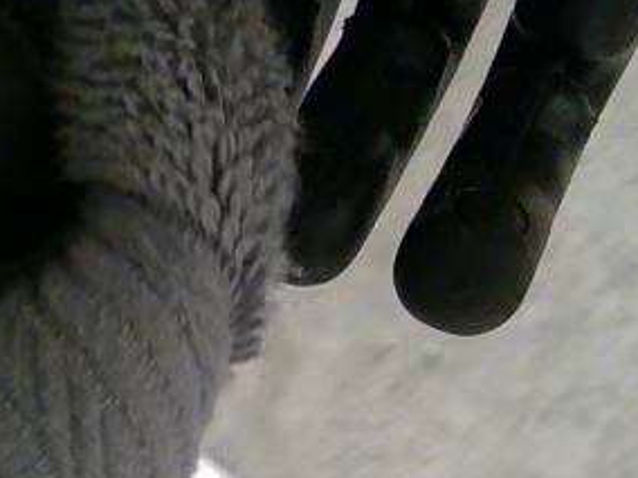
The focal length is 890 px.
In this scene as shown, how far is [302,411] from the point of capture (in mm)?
688

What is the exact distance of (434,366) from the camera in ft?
2.152

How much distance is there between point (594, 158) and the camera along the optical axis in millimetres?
639

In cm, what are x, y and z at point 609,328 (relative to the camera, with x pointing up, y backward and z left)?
(-6.1, -61.9, -19.1)

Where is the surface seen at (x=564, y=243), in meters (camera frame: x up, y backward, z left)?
(-0.005, -0.637, -0.165)

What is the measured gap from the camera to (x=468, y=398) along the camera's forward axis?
0.644 metres

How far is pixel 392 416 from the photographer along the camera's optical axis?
2.174ft

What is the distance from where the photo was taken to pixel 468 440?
64.0cm

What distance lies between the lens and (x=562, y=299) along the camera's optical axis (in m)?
0.632

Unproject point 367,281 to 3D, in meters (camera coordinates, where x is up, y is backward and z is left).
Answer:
(-0.033, -0.684, -0.035)

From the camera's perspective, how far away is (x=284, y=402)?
694mm

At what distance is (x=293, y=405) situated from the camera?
69.1 cm
